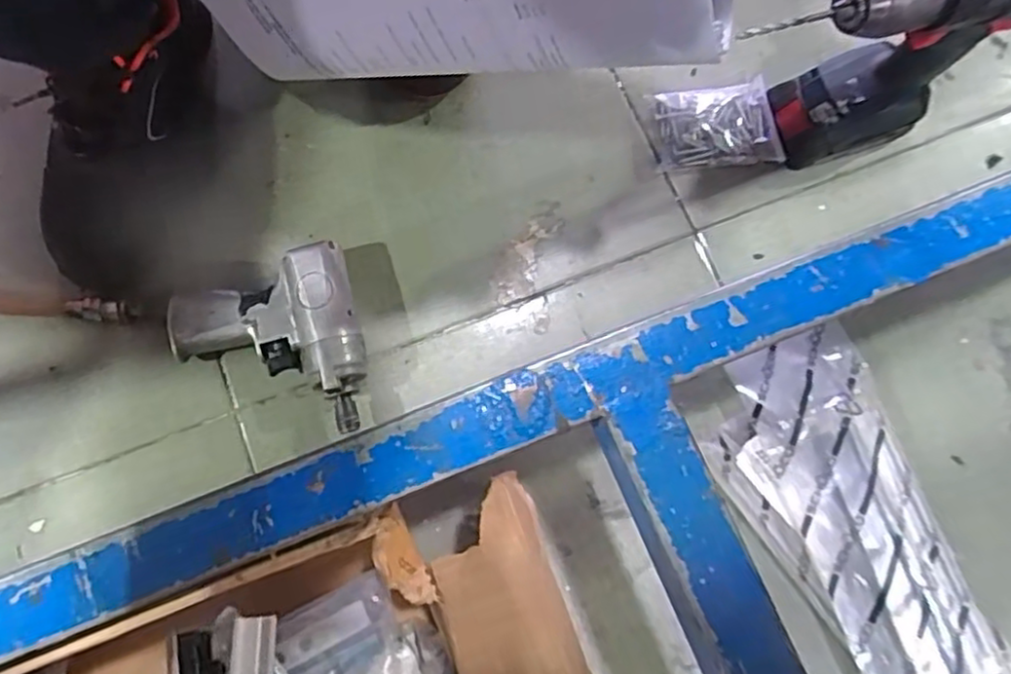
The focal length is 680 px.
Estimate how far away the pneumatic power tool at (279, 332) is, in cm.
52.3
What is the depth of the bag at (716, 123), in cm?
58.9
